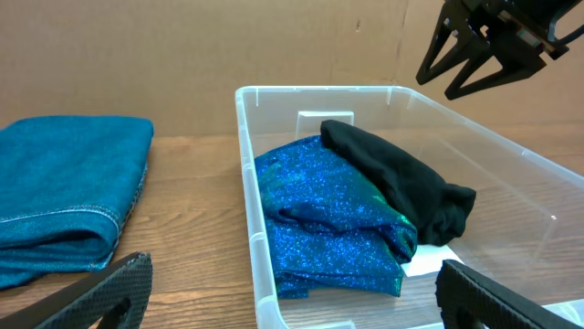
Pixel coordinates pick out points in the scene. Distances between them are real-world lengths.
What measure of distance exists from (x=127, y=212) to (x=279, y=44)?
39.0 cm

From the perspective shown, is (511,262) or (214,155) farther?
(214,155)

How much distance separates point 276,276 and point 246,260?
2.99 inches

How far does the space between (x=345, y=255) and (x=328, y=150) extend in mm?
169

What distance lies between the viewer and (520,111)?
0.75 metres

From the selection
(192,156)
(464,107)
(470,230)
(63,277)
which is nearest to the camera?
(63,277)

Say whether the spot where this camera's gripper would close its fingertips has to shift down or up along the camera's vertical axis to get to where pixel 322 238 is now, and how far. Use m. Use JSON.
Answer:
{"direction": "down", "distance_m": 0.036}

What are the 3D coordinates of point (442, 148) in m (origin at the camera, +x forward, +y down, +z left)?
(0.396, -0.023, -0.199)

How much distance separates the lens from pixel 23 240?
0.851 feet

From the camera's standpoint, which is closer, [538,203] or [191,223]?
[538,203]

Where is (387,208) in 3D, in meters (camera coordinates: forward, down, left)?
(0.294, 0.043, -0.093)

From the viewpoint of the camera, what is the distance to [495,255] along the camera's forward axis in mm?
334

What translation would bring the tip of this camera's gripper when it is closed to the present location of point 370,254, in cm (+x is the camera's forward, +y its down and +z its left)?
(17.8, 4.8, -7.1)

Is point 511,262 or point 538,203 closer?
point 538,203

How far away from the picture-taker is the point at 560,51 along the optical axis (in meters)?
0.26

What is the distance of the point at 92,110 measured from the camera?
1.757 feet

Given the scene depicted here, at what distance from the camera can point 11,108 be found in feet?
1.66

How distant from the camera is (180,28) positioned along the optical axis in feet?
1.65

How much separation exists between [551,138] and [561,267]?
0.54m

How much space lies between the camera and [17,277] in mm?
269

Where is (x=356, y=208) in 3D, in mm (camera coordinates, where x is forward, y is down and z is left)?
(290, 42, -61)

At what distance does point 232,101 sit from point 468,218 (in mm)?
446

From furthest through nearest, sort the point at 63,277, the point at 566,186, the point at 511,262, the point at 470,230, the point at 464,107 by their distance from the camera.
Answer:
the point at 464,107 > the point at 470,230 > the point at 511,262 > the point at 63,277 > the point at 566,186

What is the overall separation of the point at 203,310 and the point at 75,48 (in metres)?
0.48

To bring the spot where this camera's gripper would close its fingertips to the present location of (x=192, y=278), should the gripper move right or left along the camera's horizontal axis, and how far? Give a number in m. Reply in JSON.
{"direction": "left", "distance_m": 0.100}

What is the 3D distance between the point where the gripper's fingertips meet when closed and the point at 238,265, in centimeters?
23.7

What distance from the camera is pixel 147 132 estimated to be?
460 millimetres
